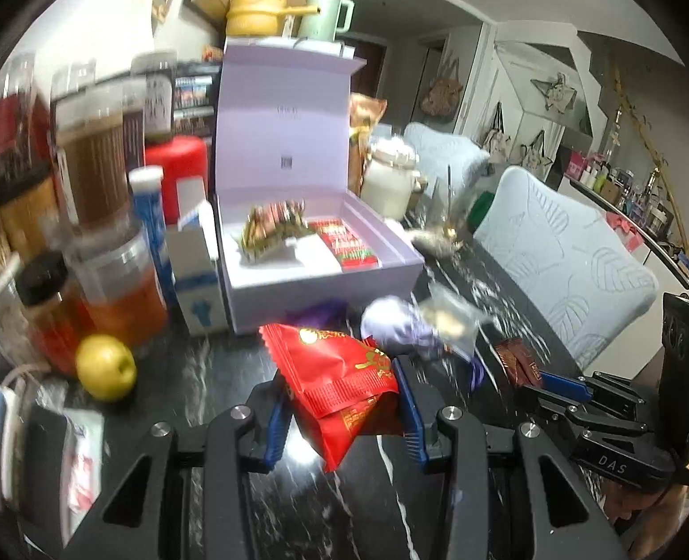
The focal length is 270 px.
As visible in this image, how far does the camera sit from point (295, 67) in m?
0.345

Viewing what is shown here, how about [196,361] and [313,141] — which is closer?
[196,361]

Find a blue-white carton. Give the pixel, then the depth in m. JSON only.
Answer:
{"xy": [195, 274], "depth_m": 0.200}

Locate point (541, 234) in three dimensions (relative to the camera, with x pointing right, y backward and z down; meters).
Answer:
(0.423, -0.470, -0.103)

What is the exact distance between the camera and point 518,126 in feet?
5.755

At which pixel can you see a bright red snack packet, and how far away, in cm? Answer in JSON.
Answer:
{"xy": [339, 376], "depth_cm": 8.4}

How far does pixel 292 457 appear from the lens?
171 mm

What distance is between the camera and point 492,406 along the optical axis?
0.770 feet

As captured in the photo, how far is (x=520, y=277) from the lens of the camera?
49.7cm

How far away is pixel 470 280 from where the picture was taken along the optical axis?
1.375ft

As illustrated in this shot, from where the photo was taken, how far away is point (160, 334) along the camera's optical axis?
22.4 centimetres

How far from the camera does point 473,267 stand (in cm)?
45.7

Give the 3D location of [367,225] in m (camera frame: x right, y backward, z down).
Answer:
(0.035, -0.418, -0.085)

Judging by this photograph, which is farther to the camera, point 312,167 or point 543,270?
point 543,270

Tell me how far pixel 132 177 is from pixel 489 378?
1.348ft

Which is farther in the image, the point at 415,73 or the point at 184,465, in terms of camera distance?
the point at 415,73

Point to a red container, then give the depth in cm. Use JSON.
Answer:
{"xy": [180, 176], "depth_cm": 24.2}

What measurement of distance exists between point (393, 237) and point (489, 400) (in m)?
0.242

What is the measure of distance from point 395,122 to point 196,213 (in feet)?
11.533

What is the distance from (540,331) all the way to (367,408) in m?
0.414

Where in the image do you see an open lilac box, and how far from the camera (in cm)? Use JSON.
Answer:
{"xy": [317, 292], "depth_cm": 26.8}

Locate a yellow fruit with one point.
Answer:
(105, 367)

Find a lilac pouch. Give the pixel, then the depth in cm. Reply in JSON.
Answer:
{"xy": [398, 326], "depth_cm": 25.8}
